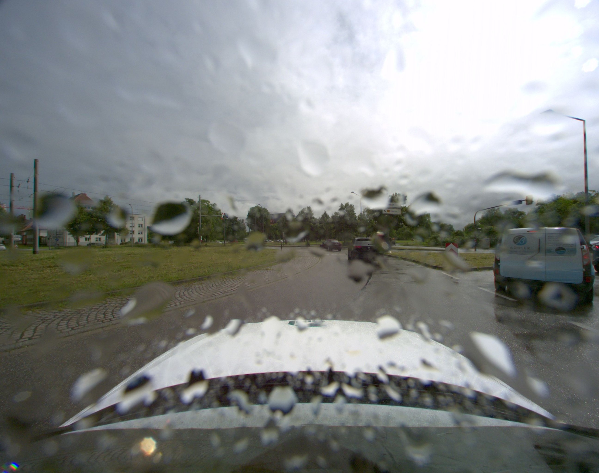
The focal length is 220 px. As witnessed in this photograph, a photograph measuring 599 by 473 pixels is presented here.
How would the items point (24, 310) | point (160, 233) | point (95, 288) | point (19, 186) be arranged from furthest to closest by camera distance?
point (160, 233) > point (19, 186) > point (95, 288) > point (24, 310)

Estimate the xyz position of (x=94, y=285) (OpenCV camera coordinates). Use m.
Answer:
(-5.34, 1.28, 5.73)

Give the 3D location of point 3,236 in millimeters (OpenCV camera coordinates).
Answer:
(-92815, 536, 69310)

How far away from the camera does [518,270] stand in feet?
19.3

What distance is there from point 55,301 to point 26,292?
1106 mm

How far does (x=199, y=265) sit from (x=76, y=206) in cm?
7016

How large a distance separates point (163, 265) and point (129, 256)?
622cm

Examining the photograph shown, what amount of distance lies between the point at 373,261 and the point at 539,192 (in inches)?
1495

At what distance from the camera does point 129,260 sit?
11.4 meters

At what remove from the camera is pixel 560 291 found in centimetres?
558

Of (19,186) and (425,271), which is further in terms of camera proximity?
(19,186)

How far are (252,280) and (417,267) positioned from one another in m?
8.32

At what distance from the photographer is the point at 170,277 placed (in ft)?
22.7

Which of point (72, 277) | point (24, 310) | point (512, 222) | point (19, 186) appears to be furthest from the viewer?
point (512, 222)

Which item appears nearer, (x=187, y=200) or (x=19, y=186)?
(x=19, y=186)

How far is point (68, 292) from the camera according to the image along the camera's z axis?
16.6 feet

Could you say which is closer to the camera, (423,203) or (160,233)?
(160,233)

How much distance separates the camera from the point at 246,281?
7199mm

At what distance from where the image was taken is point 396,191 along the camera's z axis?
3837 centimetres

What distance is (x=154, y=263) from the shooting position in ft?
35.0

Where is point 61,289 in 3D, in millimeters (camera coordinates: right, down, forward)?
(-5820, 1282, 5384)

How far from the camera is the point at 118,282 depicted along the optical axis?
6176 mm

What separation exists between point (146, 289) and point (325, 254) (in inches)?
603
